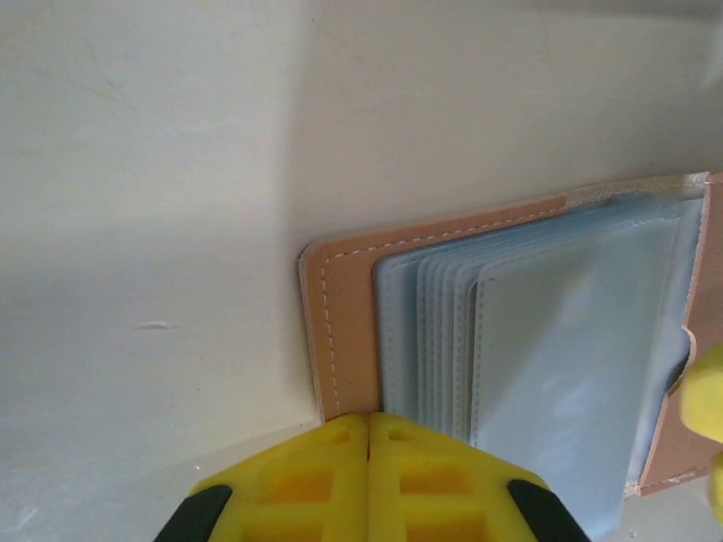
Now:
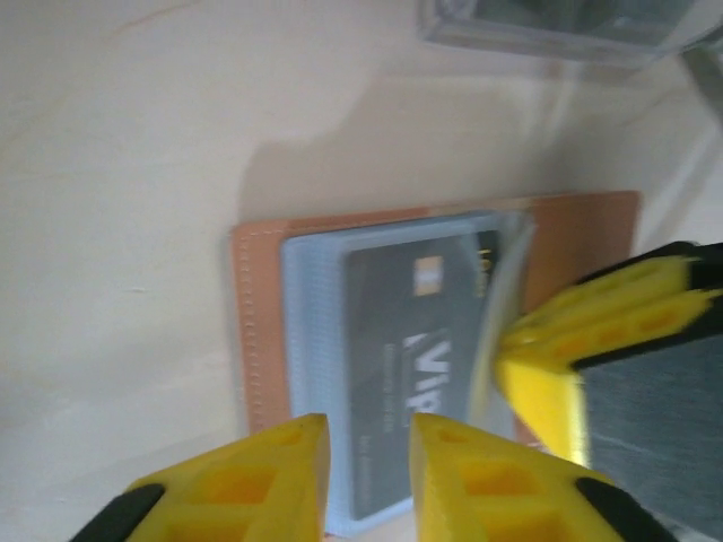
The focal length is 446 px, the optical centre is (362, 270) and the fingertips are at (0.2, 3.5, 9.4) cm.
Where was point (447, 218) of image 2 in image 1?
[595, 213]
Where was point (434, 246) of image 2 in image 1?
[590, 261]
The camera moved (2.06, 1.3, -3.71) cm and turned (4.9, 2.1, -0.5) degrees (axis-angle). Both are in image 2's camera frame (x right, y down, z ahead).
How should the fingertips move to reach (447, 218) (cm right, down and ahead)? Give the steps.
Same point in image 1: (595, 213)
Lens distortion: small
Corrected for the turn = (595, 213) rotated by (-4.9, -2.1, 0.5) degrees = (573, 254)
Shift in x = 573 - 447 = 126 px
Pixels from centre = 573 - 362 = 211 px
Depth = (focal length · move right - pixels from centre · move ahead) / shift = (446 · 2.06 - 211 · (-3.71)) / 126 = (918.76 - (-782.81)) / 126 = 1701.57 / 126 = 13.5 cm
Right of the camera = (x - centre x) · depth / focal length = (447 - 362) · 13.5 / 446 = 2.6 cm
Down from the camera = (y - centre y) · depth / focal length = (218 - 270) · 13.5 / 446 = -1.6 cm
From the fingertips = (right, down, depth) - fingertips = (2.6, -1.6, 13.5) - (0.2, 3.5, 9.4) = (2.4, -5.1, 4.1) cm
Between the fingers? no
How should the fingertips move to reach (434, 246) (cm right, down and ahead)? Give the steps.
Same point in image 1: (590, 261)
Lens distortion: small
Corrected for the turn = (590, 261) rotated by (-4.9, -2.1, 0.5) degrees = (570, 301)
Shift in x = 570 - 434 = 136 px
Pixels from centre = 570 - 362 = 208 px
Depth = (focal length · move right - pixels from centre · move ahead) / shift = (446 · 2.06 - 208 · (-3.71)) / 136 = (918.76 - (-771.68)) / 136 = 1690.44 / 136 = 12.4 cm
Right of the camera = (x - centre x) · depth / focal length = (434 - 362) · 12.4 / 446 = 2.0 cm
Down from the camera = (y - centre y) · depth / focal length = (246 - 270) · 12.4 / 446 = -0.7 cm
From the fingertips = (right, down, depth) - fingertips = (2.0, -0.7, 12.4) - (0.2, 3.5, 9.4) = (1.8, -4.2, 3.0) cm
Between the fingers? no
